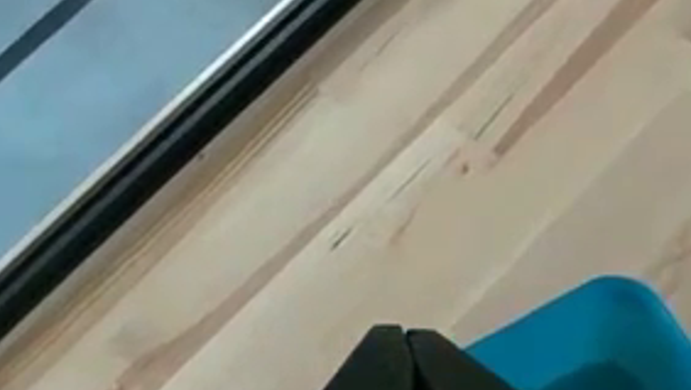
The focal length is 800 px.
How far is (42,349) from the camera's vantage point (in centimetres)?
43.3

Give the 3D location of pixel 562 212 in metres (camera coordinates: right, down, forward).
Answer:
(0.107, 0.009, 0.392)

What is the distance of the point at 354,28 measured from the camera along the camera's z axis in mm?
486

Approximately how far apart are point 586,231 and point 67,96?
5.422ft

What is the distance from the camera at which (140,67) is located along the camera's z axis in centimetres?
181.2

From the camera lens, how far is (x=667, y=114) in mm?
402

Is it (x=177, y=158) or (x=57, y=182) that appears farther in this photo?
(x=57, y=182)

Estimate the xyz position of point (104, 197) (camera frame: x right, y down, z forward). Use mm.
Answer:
(-138, 2, 455)

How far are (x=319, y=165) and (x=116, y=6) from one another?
1654 mm

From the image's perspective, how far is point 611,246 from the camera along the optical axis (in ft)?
1.233

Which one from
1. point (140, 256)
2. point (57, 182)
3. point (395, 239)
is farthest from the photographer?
point (57, 182)

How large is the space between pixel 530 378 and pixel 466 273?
0.206 feet

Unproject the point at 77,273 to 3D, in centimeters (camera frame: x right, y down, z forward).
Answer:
(-15.4, 4.5, 45.2)

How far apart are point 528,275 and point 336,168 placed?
0.402 feet

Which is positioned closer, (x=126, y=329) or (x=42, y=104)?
(x=126, y=329)

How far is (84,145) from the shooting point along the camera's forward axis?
5.712 feet

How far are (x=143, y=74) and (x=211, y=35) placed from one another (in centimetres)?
17.8

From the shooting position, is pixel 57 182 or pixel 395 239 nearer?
pixel 395 239

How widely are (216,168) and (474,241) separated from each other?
159 mm

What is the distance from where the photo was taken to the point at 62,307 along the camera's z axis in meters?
0.443

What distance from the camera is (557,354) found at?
34.3cm

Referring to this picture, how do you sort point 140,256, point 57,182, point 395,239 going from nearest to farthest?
1. point 395,239
2. point 140,256
3. point 57,182

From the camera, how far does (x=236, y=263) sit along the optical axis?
428 mm
